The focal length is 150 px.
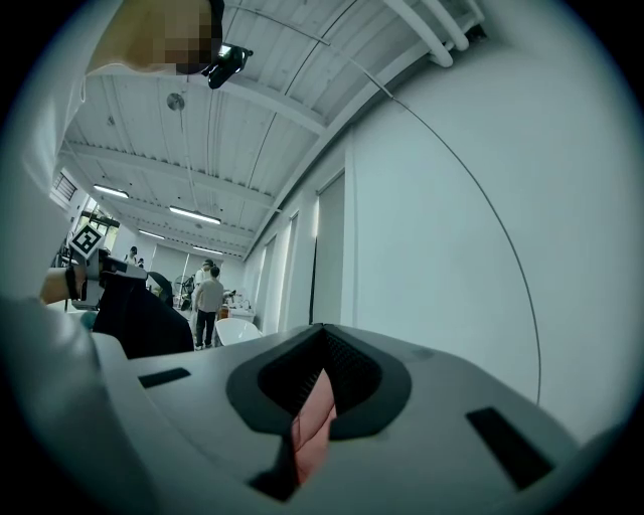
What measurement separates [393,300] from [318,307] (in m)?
0.960

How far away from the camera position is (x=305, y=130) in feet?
4.541

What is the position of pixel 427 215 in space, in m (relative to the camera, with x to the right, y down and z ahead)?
(0.411, -0.150, 0.538)

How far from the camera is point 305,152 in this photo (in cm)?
167.3

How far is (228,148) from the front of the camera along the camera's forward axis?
5.155 ft

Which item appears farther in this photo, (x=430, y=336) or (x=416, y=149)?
(x=416, y=149)

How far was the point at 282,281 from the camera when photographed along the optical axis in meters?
2.337

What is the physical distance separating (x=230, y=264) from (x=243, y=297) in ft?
4.451

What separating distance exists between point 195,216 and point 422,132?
3808 millimetres

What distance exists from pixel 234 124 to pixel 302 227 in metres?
1.462

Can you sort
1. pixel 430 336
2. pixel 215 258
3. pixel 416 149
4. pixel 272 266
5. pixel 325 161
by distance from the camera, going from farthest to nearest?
pixel 215 258, pixel 272 266, pixel 325 161, pixel 416 149, pixel 430 336

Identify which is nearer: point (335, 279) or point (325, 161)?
point (335, 279)

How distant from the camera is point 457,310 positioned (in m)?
0.378

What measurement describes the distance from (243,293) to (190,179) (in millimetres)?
3054

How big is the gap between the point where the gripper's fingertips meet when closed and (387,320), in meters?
0.605

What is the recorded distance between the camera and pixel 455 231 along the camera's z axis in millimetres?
433

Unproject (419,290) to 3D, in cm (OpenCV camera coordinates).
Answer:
(35.3, 14.1, 51.1)

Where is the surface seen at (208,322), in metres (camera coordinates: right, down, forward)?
(-2.340, 1.401, 2.466)

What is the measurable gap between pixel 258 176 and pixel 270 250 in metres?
1.739

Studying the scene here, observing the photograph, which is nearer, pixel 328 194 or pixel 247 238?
pixel 328 194

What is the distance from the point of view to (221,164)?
1817mm

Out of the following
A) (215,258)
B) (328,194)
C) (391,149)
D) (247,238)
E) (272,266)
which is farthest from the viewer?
(215,258)

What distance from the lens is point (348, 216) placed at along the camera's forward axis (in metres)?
0.964

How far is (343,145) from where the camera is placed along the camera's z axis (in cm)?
126.4

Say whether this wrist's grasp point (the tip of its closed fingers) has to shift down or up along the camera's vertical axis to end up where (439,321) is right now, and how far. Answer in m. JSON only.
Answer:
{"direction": "down", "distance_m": 0.179}

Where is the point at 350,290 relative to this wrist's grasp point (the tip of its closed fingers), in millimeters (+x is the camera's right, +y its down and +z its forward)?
(145, 149, 696)

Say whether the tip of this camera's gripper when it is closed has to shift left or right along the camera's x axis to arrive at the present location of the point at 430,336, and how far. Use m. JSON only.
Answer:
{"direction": "right", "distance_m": 0.372}
